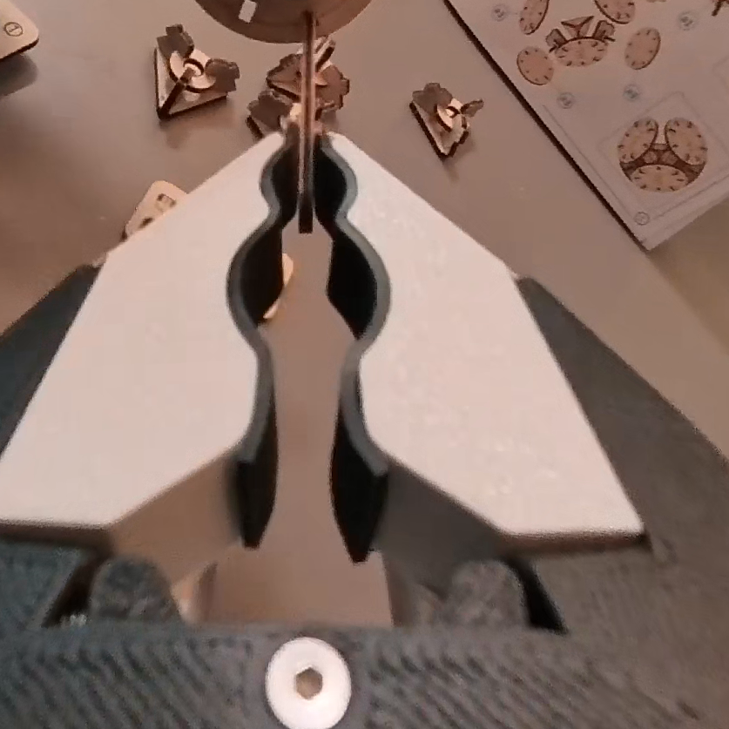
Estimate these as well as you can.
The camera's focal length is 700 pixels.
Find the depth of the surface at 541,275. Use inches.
The camera is 11.8 in from the surface at 541,275.
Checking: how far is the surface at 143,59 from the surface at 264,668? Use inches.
~8.7 in
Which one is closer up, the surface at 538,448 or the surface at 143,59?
Closer: the surface at 538,448
